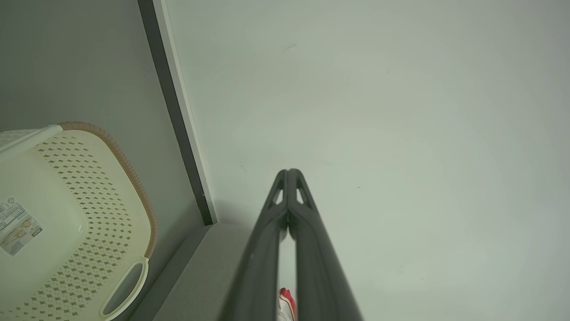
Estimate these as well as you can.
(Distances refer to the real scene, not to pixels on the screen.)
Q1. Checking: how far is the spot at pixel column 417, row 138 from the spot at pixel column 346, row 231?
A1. 209 millimeters

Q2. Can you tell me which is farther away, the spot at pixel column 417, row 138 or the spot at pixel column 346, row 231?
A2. The spot at pixel column 346, row 231

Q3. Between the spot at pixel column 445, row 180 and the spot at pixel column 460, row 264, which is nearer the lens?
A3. The spot at pixel column 445, row 180

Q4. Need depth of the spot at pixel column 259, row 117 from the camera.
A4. 377 millimeters

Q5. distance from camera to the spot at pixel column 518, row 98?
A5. 280 millimeters

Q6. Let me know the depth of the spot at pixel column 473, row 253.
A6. 383 millimeters

